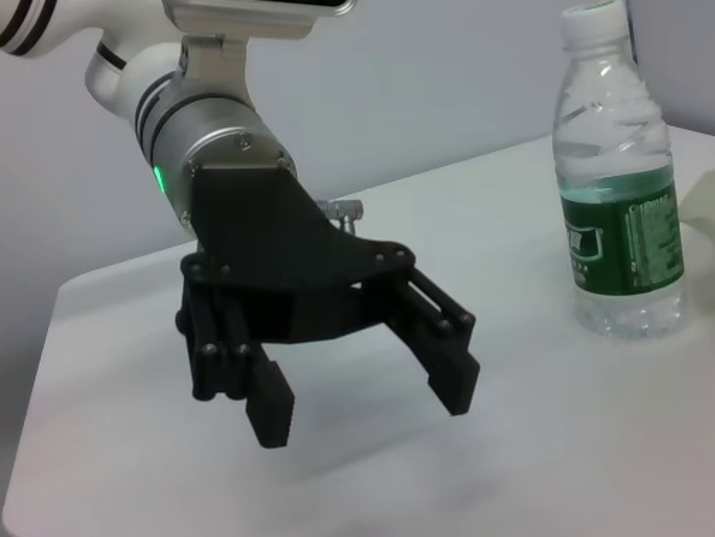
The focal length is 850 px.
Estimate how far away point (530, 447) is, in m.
0.394
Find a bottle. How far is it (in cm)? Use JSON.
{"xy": [610, 132], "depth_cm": 43.1}
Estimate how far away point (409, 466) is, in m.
0.400
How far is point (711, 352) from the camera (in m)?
0.437
